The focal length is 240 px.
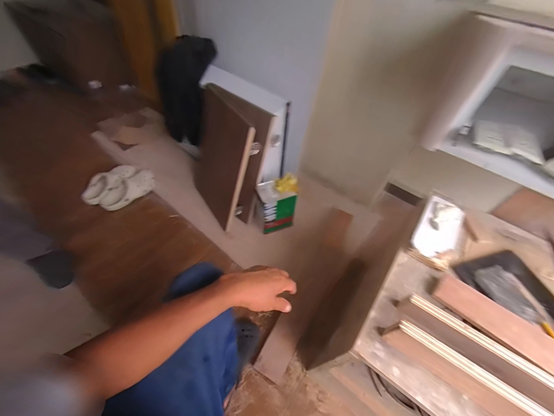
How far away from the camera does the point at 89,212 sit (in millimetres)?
1082

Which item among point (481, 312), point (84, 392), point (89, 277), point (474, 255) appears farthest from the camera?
point (89, 277)

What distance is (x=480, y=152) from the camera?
53.1 centimetres

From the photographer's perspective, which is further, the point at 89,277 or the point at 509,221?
the point at 89,277

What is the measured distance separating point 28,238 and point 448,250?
1264 millimetres

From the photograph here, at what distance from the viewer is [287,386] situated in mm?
754

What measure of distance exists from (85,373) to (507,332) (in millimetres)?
675

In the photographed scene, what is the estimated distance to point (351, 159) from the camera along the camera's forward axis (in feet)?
3.845

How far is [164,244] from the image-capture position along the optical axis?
3.567 feet

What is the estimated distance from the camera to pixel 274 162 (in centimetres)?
107.5

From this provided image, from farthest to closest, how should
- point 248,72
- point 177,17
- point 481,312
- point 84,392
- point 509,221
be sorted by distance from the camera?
point 248,72
point 177,17
point 509,221
point 481,312
point 84,392

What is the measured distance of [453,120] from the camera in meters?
0.530

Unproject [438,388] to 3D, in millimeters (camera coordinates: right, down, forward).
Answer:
(260, 289, 381)

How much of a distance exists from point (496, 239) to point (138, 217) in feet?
4.263

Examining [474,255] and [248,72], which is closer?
[474,255]

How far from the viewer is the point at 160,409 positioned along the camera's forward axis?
38.6 cm

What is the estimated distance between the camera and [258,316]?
2.897 feet

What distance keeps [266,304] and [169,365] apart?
7.37 inches

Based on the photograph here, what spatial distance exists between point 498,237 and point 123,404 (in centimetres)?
82.6

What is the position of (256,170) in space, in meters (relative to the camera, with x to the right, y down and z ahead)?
(-0.083, -0.155, 0.971)

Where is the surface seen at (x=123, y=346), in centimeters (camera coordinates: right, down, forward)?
(-22.8, 20.5, 35.2)

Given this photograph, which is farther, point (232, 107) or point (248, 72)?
point (248, 72)

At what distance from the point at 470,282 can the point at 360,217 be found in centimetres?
77.6
